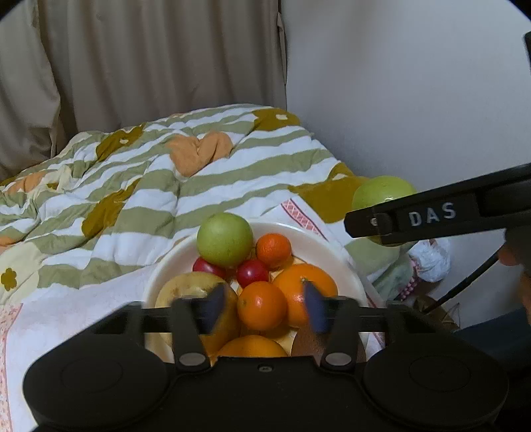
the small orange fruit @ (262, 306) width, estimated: 3.7 centimetres
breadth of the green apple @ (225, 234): 5.1 centimetres
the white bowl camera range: 25.1 centimetres
